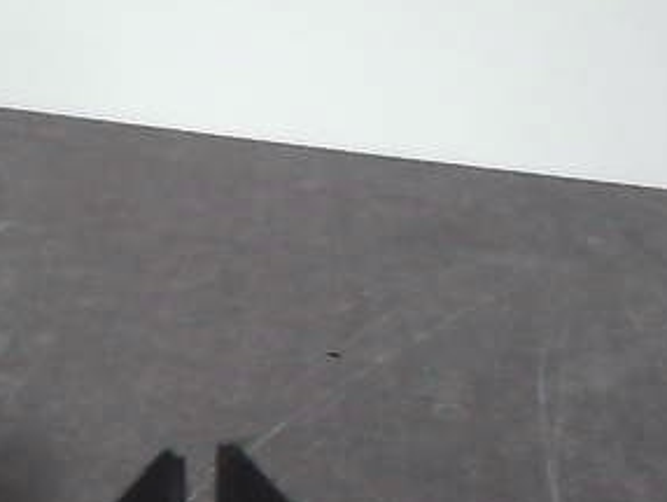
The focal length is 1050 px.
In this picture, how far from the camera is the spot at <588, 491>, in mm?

422 millimetres.

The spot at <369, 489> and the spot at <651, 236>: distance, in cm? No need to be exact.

37 centimetres.

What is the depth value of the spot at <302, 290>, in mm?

536 millimetres.

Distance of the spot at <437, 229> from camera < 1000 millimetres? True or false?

True.

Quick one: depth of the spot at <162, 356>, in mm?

453 millimetres.

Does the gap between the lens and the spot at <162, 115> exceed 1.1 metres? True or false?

False.

